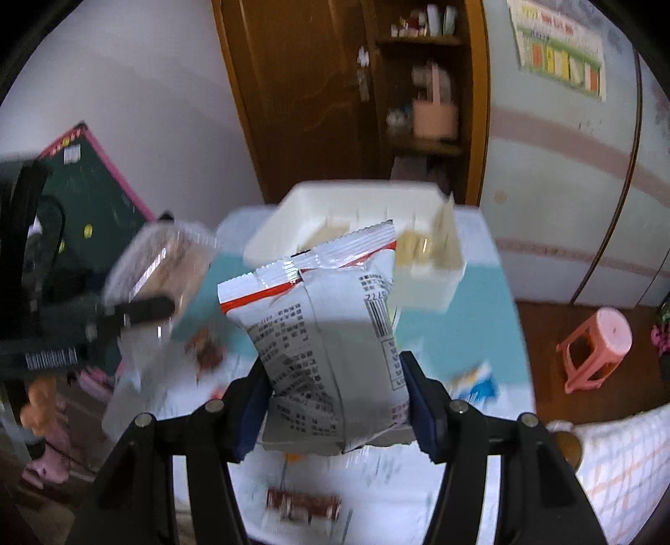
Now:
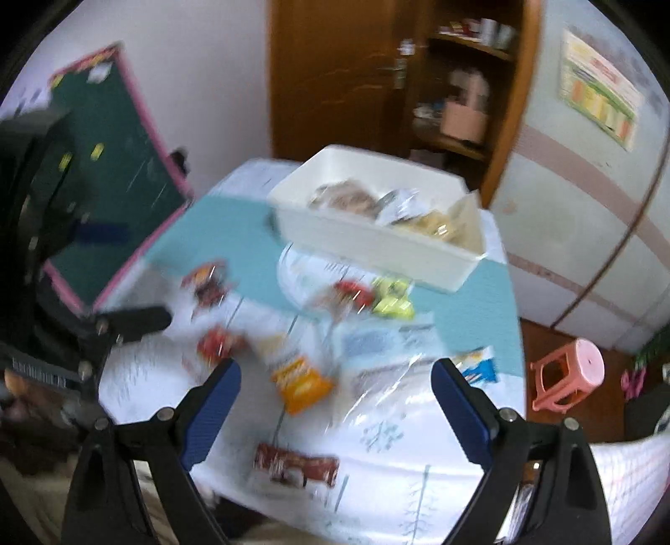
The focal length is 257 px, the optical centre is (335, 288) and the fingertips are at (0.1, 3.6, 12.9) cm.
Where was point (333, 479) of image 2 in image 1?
[337, 514]
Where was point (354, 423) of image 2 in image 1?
[352, 461]
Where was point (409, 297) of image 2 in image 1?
[397, 326]
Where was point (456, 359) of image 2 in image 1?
[449, 381]
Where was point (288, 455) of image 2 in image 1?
[295, 496]
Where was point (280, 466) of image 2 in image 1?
[288, 506]
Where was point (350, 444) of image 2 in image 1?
[350, 480]
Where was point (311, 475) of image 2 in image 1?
[316, 512]
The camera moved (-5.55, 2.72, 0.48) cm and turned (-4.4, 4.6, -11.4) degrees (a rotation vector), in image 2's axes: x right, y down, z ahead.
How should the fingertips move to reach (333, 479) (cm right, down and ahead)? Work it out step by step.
Match in image 1: (337, 514)
Lens distortion: too large to triangulate
Depth by eye: about 19.5 cm
Right of the camera: about -0.2 cm
Down from the camera: about 18.2 cm
Offset = (right, down, depth) - fingertips = (-0.2, 18.2, 19.5) - (0.1, 3.6, 12.9) = (-0.3, 14.6, 6.6) cm
Is that point where the fingertips would close? no
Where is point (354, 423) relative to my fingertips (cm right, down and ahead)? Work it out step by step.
Match in image 1: (352, 461)
Lens distortion: too large to triangulate
Depth by eye: about 22.9 cm
Right of the camera: about 1.9 cm
Down from the camera: about 13.3 cm
Offset = (right, down, depth) - fingertips = (1.9, 13.3, 22.9) - (0.1, 3.6, 12.9) = (1.8, 9.7, 10.0) cm
Is that point where the fingertips would close? no
